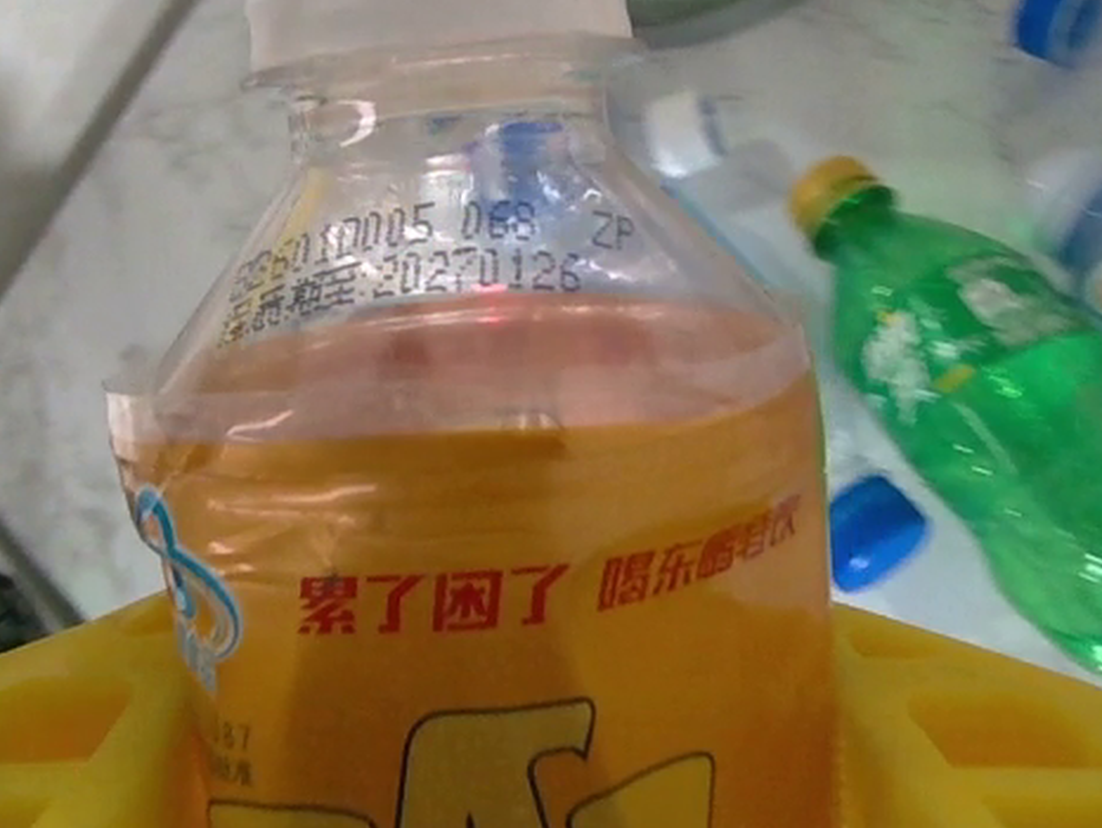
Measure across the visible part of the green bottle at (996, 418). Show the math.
Real size ≈ 5.7 cm
Edge pixels: (931, 484), (1089, 327)
Size in the image = √((1089 - 931)² + (484 - 327)²) = 223 px
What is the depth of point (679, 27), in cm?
40.3
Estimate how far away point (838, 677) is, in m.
0.072
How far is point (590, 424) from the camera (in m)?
0.052
